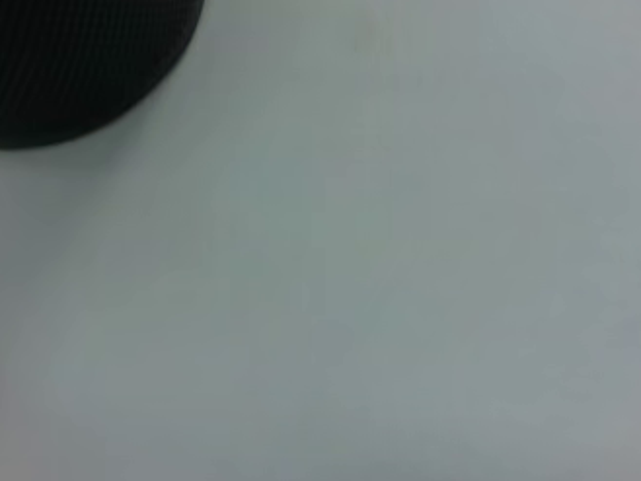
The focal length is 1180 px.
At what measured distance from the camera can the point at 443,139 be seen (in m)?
0.235

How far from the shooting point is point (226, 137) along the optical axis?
239mm

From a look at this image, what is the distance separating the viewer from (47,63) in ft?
0.693

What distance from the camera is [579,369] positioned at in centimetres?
22.3

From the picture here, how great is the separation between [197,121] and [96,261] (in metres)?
0.035

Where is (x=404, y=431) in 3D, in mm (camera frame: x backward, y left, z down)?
(-223, -15, 35)

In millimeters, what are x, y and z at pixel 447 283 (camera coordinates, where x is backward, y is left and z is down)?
(-229, -24, 8)

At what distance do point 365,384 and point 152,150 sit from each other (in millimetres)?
64

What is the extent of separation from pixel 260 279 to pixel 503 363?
48 millimetres

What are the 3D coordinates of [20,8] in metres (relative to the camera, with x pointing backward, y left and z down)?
(-0.192, 0.049, -0.038)

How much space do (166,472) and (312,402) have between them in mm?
31

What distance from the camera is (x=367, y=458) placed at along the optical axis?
22.2 centimetres

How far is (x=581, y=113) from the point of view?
0.769ft

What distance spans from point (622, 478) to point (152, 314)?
91 mm

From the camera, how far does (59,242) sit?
237 mm

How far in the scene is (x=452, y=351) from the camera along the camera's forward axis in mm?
226

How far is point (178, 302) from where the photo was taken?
0.761ft

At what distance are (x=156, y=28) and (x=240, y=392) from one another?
73mm
